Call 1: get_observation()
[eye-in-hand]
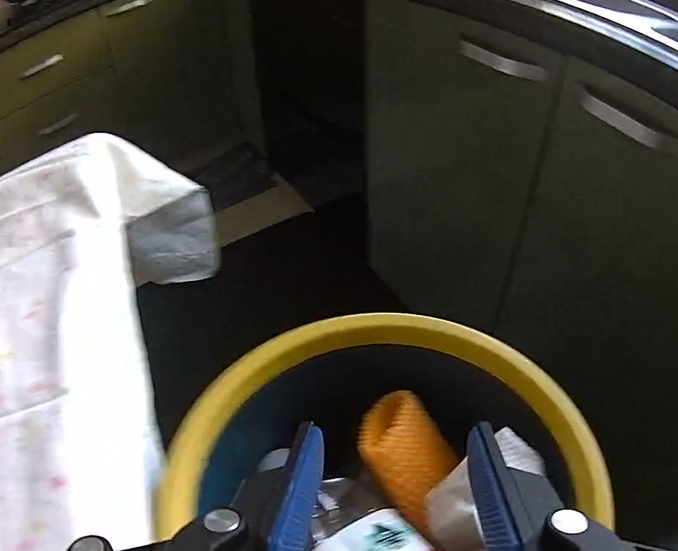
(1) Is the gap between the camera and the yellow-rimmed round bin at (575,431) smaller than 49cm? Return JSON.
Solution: {"result": true}
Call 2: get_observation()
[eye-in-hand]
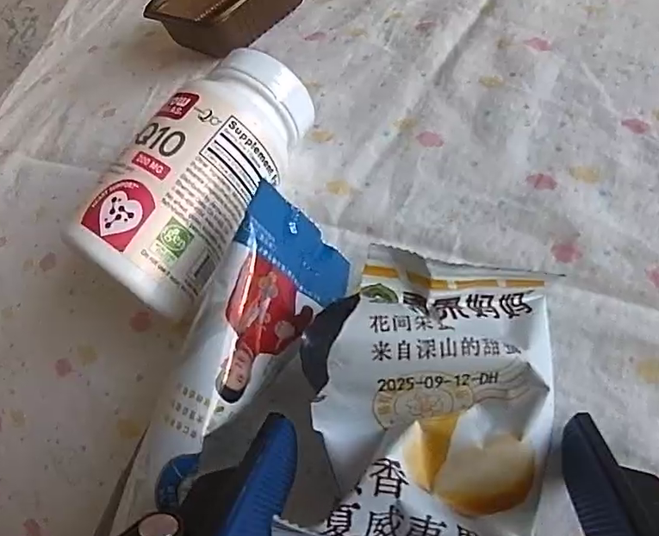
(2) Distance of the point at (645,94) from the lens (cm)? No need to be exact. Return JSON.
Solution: {"result_cm": 16}
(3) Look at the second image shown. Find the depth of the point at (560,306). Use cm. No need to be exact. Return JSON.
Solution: {"result_cm": 13}
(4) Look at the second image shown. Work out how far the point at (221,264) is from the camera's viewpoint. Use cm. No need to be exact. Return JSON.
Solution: {"result_cm": 13}
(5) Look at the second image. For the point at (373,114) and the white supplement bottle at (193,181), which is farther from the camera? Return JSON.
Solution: {"result": "point at (373,114)"}
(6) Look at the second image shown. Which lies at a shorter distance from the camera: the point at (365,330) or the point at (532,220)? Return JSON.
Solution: {"result": "point at (365,330)"}
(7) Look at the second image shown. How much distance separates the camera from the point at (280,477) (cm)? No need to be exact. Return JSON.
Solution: {"result_cm": 11}
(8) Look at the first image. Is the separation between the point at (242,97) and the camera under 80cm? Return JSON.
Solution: {"result": false}
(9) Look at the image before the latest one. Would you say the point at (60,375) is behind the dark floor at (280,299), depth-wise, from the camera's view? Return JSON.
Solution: {"result": false}
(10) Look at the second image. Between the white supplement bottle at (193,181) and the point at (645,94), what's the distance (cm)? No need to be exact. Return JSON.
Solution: {"result_cm": 15}
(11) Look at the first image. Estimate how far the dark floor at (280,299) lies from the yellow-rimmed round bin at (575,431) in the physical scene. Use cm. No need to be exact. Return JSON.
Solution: {"result_cm": 96}
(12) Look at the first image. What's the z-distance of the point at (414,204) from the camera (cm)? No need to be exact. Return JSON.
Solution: {"result_cm": 80}
